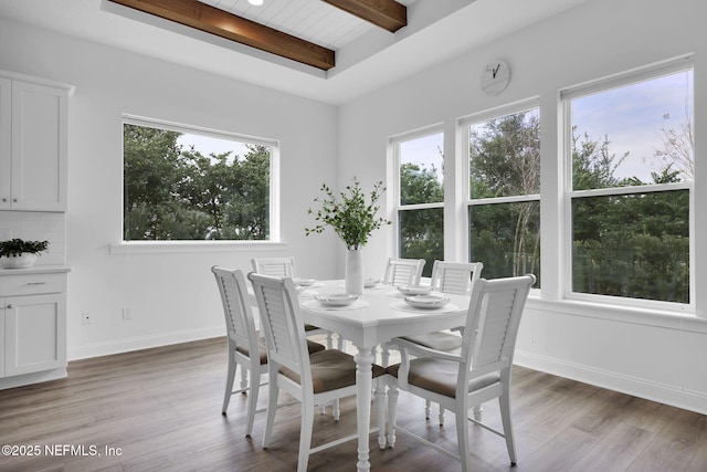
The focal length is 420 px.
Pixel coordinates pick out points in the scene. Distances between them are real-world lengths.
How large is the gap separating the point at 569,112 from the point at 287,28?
105 inches

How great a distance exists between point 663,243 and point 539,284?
97cm

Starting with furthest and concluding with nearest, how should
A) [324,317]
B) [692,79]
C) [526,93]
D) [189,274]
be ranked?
[189,274] > [526,93] > [692,79] > [324,317]

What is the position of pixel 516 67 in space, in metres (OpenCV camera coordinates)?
(1.42, -1.46, 3.68)

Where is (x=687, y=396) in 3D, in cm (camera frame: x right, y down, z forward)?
(214, 103, 270)

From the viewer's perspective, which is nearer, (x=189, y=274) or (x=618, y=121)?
(x=618, y=121)

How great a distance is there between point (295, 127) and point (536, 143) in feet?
9.43

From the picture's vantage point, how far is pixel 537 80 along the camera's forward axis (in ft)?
11.6

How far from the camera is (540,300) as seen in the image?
3.48 m

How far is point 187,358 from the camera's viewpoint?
380cm

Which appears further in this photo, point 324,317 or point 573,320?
point 573,320

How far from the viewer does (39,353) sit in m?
3.15

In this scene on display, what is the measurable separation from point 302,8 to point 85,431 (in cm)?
354

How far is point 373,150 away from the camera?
515 cm

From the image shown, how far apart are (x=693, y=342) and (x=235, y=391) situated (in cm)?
293

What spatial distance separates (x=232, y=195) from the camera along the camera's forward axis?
15.9ft

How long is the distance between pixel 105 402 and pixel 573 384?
10.9 ft

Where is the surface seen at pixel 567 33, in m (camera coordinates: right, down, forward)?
(1.68, -1.59, 3.32)

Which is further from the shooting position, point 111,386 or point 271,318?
point 111,386

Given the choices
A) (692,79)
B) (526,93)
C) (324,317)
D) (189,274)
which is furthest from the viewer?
(189,274)

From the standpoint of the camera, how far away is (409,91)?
184 inches

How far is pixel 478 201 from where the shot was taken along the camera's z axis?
4074 mm

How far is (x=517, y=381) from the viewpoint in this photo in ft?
10.5
